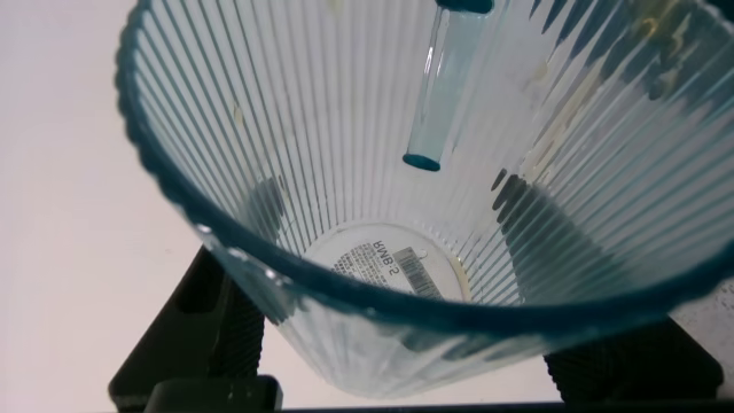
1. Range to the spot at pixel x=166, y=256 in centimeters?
34.8 centimetres.
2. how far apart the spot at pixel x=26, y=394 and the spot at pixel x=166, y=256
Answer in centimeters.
16.2 centimetres.
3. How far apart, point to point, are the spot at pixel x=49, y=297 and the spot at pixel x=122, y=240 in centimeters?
8.1 centimetres.
